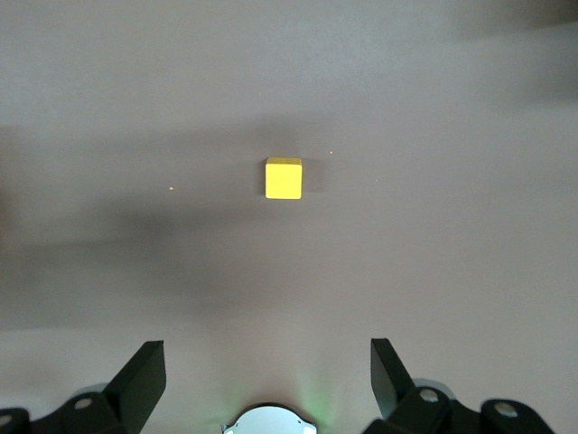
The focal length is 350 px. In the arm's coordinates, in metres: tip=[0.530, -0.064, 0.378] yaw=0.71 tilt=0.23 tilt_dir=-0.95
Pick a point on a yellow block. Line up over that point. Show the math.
Yellow block: pixel (284, 172)
Where the gripper would land: (285, 177)
Gap right in the picture ≈ -0.003 m
Gap up in the picture ≈ 0.008 m
Picture right, in the arm's axes = (cos(yaw), sin(yaw)) = (cos(0.71), sin(0.71)) = (0.758, 0.652)
Picture up, in the arm's axes = (-sin(yaw), cos(yaw)) = (-0.652, 0.758)
Move = gap right · picture right + gap up · picture up = -0.003 · (0.758, 0.652) + 0.008 · (-0.652, 0.758) = (-0.007, 0.004) m
Goal = tip + move = (0.530, -0.064) + (-0.007, 0.004) = (0.523, -0.060) m
Length of the move = √((-0.007)² + 0.004²) = 0.008 m
Lined up already (within 0.02 m)? 0.008 < 0.02, so yes
